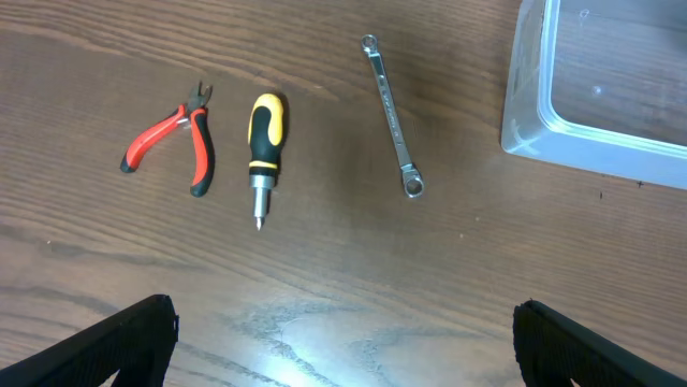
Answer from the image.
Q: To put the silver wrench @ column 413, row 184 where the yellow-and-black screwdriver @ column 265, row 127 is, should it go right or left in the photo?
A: left
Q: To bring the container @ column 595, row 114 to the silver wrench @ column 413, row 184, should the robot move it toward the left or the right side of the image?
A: left
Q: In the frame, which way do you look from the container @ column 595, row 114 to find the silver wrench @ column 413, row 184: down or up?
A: down
